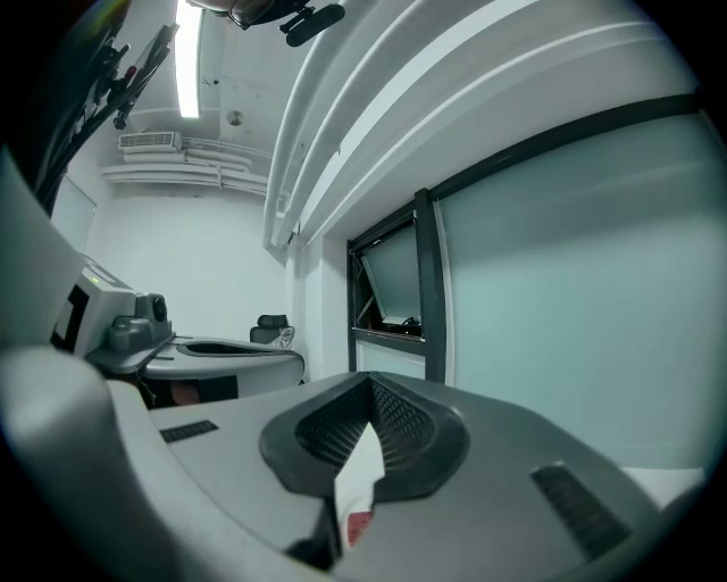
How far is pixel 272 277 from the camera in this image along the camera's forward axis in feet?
7.299

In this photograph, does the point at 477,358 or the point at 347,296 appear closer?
the point at 477,358

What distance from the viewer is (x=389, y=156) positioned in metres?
0.778

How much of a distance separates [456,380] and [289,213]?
1787mm

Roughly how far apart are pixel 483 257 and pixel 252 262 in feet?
8.319

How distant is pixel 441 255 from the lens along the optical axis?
87.2 centimetres

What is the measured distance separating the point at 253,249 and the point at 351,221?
1.669 m

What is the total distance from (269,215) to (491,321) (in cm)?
188.2

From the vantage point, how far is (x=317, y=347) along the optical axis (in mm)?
1581

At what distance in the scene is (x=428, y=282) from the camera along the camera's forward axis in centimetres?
85.2

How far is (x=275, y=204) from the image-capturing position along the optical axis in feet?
4.213

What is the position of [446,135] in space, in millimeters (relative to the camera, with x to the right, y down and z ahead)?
(323, -614, 518)

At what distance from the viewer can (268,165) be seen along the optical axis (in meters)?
1.945

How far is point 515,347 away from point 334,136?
1286 mm

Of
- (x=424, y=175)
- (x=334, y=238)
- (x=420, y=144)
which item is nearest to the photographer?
(x=420, y=144)

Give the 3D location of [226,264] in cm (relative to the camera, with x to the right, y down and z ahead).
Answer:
(-185.4, -31.8, 189.3)

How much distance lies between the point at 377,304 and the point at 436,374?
1013 mm

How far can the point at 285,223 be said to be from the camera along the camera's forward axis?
1.610 meters

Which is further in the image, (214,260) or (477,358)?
(214,260)

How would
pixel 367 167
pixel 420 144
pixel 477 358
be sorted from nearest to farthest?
pixel 420 144 < pixel 477 358 < pixel 367 167

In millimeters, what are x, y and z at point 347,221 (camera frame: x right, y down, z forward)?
(-154, -523, 1279)

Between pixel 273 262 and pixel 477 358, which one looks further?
pixel 273 262

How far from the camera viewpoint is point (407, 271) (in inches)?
51.05
